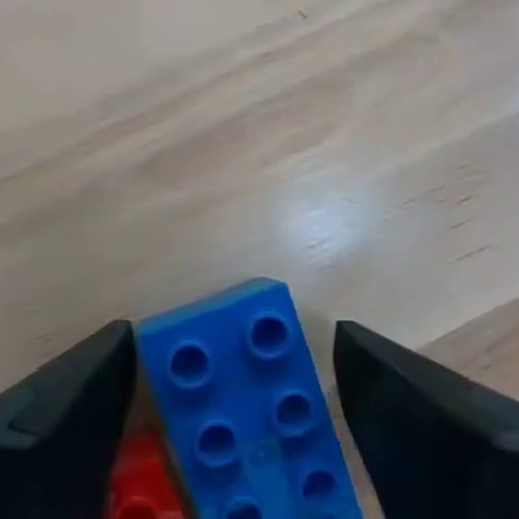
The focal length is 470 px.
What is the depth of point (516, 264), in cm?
11.3
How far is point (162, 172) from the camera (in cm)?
10.2
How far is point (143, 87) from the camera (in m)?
0.101
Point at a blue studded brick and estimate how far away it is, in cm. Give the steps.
Pixel: (250, 411)
Endpoints: (169, 444), (321, 394)
Span in the image = √((321 − 169)² + (444 − 394)²) = 160 px
Real span ≈ 3.0 cm
Distance from the camera = focal length × real span ÷ span in the image = 470 × 3.0 ÷ 160 = 8.8 cm
